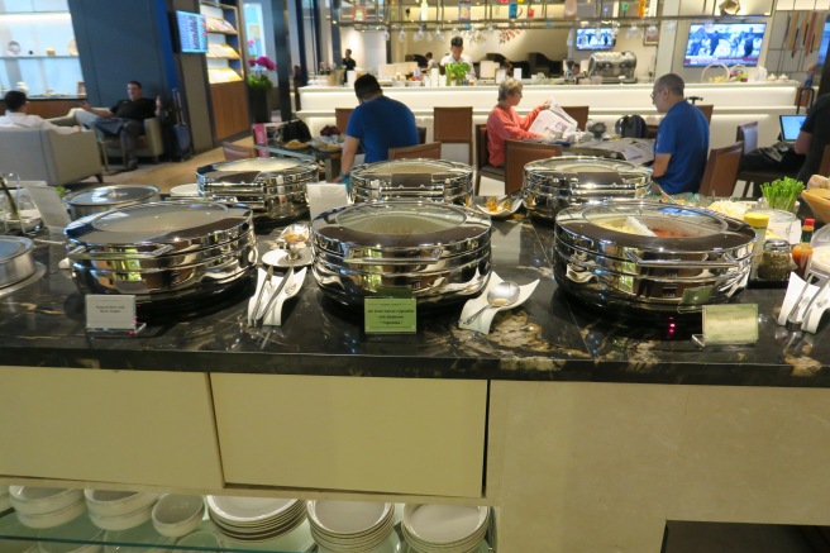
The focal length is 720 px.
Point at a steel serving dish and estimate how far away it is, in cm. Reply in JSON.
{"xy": [652, 256], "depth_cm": 133.0}
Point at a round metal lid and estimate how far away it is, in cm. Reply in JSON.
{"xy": [653, 227], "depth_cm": 155.6}
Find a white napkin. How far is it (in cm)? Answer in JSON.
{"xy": [491, 311], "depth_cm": 142.7}
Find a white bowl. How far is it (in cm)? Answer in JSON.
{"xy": [117, 501], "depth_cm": 168.8}
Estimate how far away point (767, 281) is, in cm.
160.2
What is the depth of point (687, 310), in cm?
136.9
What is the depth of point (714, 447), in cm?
138.2
